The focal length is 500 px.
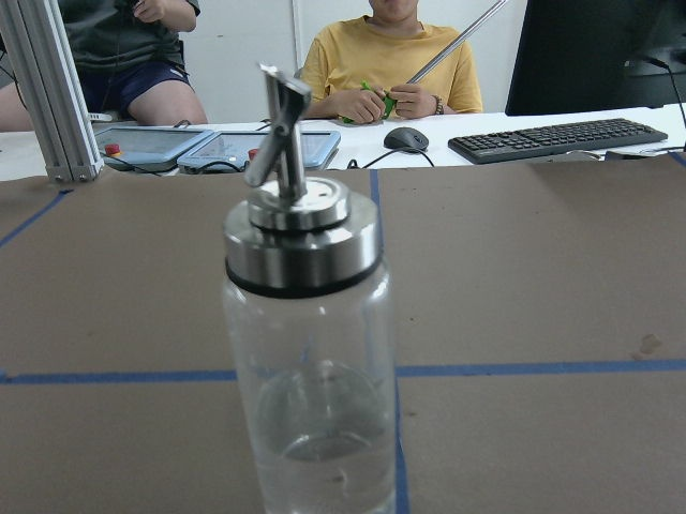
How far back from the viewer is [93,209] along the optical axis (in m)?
0.59

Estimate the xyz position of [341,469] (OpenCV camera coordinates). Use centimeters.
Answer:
(-0.1, 8.1, 18.8)

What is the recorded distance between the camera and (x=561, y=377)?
32.1 centimetres

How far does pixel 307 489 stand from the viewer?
19.1 centimetres

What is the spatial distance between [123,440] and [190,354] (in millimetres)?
77

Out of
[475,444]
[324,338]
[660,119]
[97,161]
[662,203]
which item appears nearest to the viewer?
[324,338]

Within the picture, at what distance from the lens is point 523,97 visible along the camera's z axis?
2.441 ft

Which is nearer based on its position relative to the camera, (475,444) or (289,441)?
(289,441)

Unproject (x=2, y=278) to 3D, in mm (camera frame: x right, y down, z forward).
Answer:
(-316, 22, 456)

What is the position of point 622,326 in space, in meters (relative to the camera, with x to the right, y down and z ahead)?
(0.205, 0.052, 0.365)

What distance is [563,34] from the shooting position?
0.70m

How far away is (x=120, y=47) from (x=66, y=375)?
1.51m

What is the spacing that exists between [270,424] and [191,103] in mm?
1539

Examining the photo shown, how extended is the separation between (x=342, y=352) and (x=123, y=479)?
0.584ft

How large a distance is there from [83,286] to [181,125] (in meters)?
0.93

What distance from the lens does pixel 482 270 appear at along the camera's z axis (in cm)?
43.9

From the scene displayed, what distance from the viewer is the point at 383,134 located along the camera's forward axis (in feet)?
3.87

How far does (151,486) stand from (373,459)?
13.9cm

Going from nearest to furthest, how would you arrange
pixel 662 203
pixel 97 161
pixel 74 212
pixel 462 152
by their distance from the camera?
pixel 662 203, pixel 74 212, pixel 97 161, pixel 462 152

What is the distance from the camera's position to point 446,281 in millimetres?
427

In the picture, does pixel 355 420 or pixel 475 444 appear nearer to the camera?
pixel 355 420

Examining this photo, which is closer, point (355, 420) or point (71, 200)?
point (355, 420)

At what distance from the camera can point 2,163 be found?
111.6cm
